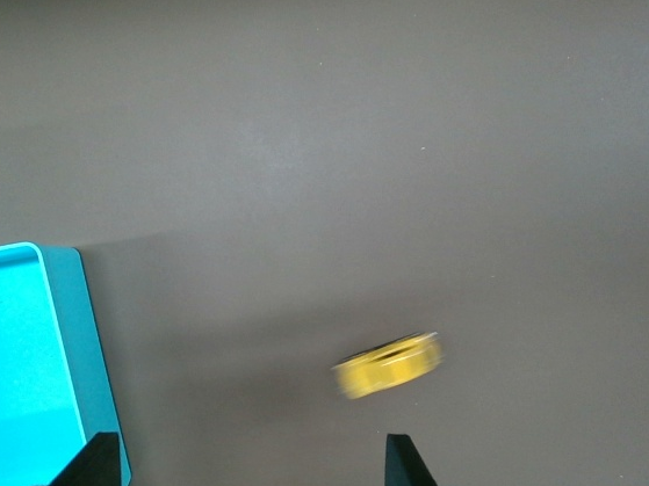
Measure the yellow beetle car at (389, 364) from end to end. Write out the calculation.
Physical size: about 12.6 cm
Edges: (339, 382), (439, 347)
Size in the image = sqrt((439 - 339)^2 + (382 - 347)^2) = 106 px
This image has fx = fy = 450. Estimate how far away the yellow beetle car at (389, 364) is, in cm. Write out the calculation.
Depth = focal length * physical size / size in the image = 450 * 12.6 / 106 = 53.5 cm
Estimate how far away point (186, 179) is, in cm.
51.3
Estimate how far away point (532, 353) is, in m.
0.538
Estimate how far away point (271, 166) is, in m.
0.512
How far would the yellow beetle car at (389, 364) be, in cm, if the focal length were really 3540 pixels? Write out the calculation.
Depth = focal length * physical size / size in the image = 3540 * 12.6 / 106 = 420.8 cm
